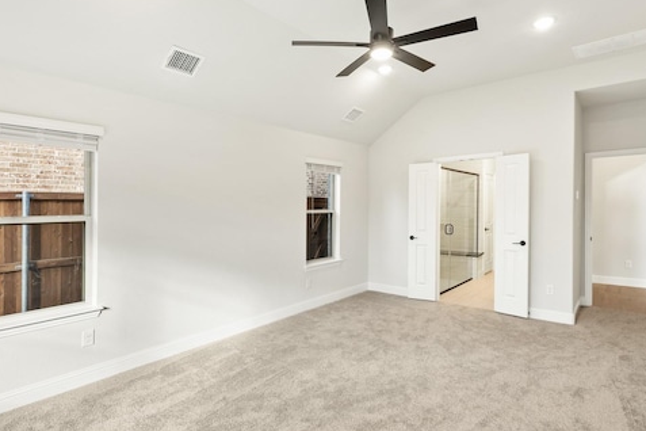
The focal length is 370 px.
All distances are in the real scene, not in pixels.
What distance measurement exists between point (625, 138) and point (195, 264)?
548cm

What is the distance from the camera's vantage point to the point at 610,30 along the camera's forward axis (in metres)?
3.31

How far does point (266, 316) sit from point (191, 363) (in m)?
1.17

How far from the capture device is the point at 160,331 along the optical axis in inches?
136

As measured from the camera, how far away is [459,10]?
9.75ft

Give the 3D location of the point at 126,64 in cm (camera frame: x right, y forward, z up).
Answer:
(-153, 291, 119)

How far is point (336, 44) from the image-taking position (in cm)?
251

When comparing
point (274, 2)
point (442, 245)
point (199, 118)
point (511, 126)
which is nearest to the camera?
point (274, 2)

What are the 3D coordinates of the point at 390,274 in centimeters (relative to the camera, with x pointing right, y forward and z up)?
(106, 580, -91)

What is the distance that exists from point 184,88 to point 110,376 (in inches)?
98.9

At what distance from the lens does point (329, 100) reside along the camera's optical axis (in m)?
4.40

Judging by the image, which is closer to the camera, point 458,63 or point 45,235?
point 45,235

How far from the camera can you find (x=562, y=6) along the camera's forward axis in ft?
9.56

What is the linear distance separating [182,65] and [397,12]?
186cm

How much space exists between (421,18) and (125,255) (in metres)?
3.23

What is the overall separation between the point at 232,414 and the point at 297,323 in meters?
1.90

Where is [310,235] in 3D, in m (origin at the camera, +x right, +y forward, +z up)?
(-0.17, 5.26, -0.27)

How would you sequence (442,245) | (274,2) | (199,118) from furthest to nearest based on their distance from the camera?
(442,245) > (199,118) > (274,2)

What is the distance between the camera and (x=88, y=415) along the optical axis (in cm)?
255

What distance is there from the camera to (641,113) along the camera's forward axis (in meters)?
4.59

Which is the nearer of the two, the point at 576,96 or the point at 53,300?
the point at 53,300

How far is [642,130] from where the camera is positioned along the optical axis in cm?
459

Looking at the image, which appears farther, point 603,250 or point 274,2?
point 603,250
